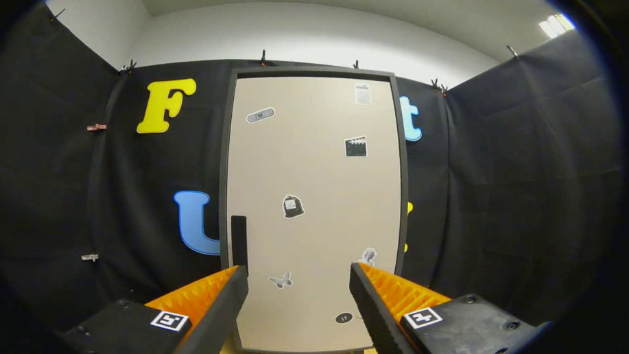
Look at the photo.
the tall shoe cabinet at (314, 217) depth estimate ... 0.42 meters
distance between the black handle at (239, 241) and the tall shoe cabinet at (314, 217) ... 0.16 meters
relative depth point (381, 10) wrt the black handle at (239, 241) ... 0.78 meters
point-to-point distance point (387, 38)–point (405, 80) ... 0.45 meters
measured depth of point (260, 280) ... 0.41 meters
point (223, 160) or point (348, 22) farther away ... point (348, 22)
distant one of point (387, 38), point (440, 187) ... point (387, 38)
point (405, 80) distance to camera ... 1.10 meters
